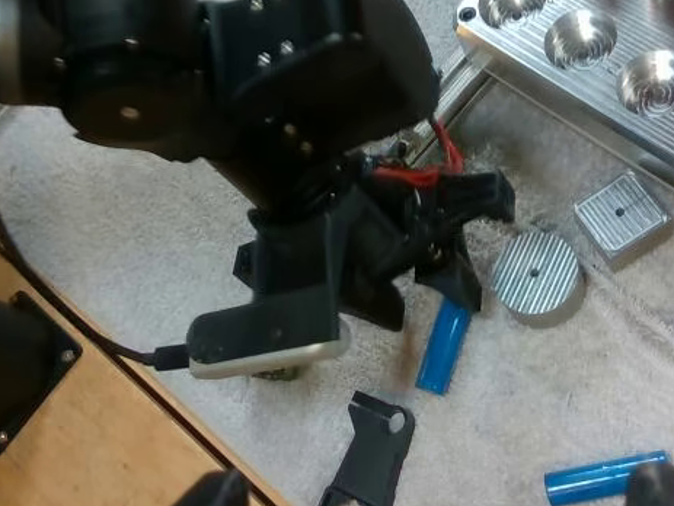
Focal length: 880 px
> How far is the point at (532, 95) from me, looking through this camera? Tell me briefly.
0.532 m.
> Verify: the point at (354, 130) has smaller depth from the camera than the point at (639, 425). Reply YES or NO.
YES
> How far is the point at (188, 144) from where the picture was taken? Tell me briefly.
It's 0.362 m away.
